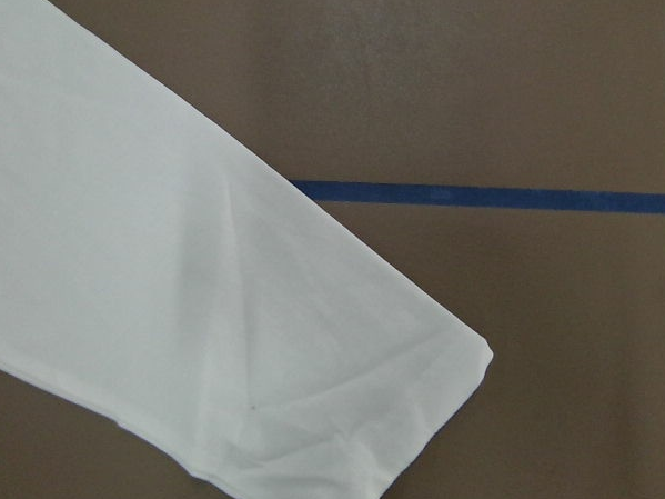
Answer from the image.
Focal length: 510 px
> i need the depth for the spot at pixel column 213, row 283
A: 24.1 centimeters
B: 12.0 centimeters
A
> Report the depth value at the spot at pixel column 235, row 168.
A: 12.5 centimeters
B: 24.7 centimeters
B
> What's the camera's distance to the spot at pixel column 568, row 483?
A: 23.9 centimeters
B: 40.3 centimeters
A
> Tell me the distance from the viewpoint to the spot at pixel column 392, row 287.
A: 14.6 centimeters
B: 24.0 centimeters
B
> Can you tell how far the spot at pixel column 259, row 286 is from the camera?
A: 24.0 centimeters
B: 48.9 centimeters
C: 11.8 centimeters
D: 5.8 centimeters
A
> Quick check: how far is the spot at pixel column 400, row 228 from the spot at pixel column 259, row 286?
A: 7.4 centimeters
B: 2.2 centimeters
C: 13.5 centimeters
D: 4.1 centimeters
A
> Taking depth into account, what's the distance between the spot at pixel column 392, row 287 and the spot at pixel column 193, row 220?
A: 9.9 centimeters
B: 2.3 centimeters
C: 4.8 centimeters
A
